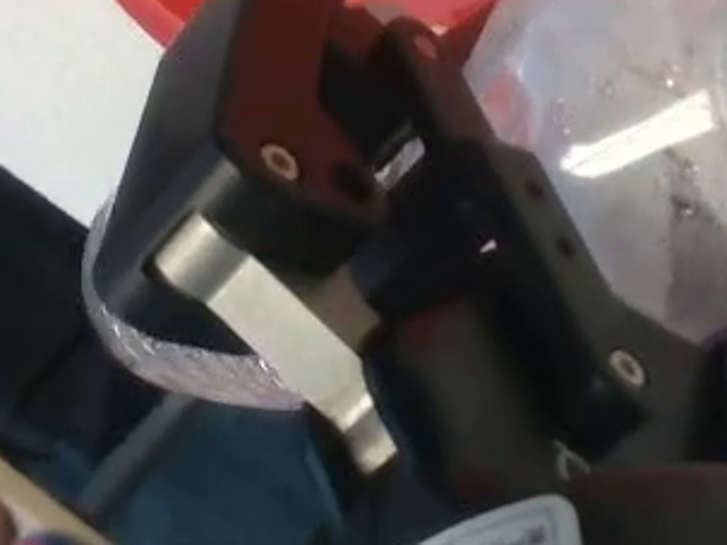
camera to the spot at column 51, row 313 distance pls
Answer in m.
1.550 m.

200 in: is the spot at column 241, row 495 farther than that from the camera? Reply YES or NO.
NO.

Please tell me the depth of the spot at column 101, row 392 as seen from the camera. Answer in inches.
65.8 in.

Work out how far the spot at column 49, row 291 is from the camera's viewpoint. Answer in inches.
60.7 in.

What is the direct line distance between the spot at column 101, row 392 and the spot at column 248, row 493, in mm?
1311 mm.

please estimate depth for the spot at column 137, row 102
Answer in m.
0.618 m.

